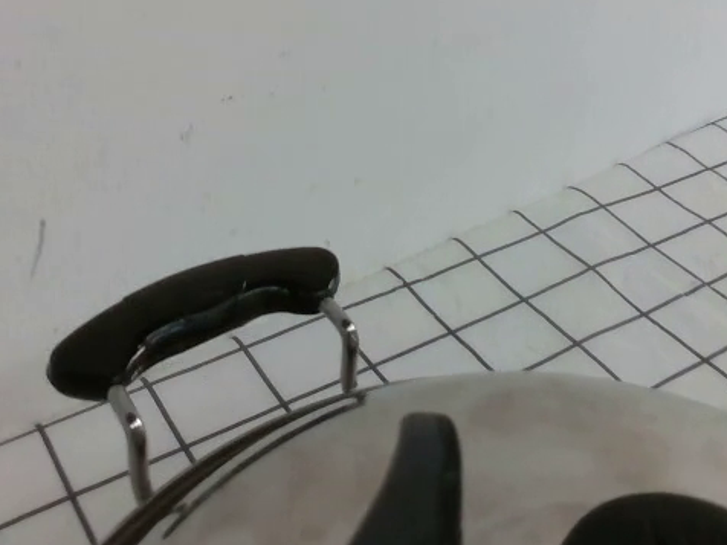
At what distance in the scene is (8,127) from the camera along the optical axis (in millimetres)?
338

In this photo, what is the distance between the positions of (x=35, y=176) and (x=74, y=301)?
0.204ft

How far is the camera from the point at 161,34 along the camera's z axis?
0.358 m

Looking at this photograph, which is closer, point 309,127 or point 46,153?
point 46,153

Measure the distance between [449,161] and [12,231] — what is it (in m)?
0.239

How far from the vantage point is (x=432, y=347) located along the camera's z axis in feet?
1.579

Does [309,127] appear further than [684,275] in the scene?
No

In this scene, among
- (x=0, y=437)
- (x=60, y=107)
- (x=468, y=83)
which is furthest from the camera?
(x=468, y=83)

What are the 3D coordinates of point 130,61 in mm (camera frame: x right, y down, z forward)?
(-90, -82, 355)

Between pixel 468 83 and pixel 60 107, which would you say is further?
pixel 468 83

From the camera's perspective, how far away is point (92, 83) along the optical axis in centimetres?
35.0

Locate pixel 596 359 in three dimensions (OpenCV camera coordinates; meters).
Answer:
(0.121, 0.045, 0.477)

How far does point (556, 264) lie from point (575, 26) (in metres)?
0.137

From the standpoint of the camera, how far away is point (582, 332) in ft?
1.621

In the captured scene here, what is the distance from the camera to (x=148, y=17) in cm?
35.0

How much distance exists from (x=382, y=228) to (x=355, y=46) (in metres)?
0.115

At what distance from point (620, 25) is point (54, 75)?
0.335 m

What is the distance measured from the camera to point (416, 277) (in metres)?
0.528

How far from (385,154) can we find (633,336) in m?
0.165

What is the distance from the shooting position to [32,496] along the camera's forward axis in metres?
0.400

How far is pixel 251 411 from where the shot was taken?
0.442 m

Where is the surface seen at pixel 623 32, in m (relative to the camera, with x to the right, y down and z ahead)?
(0.154, -0.143, 0.539)

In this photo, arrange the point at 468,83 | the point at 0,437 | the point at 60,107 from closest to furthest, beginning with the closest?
the point at 60,107
the point at 0,437
the point at 468,83
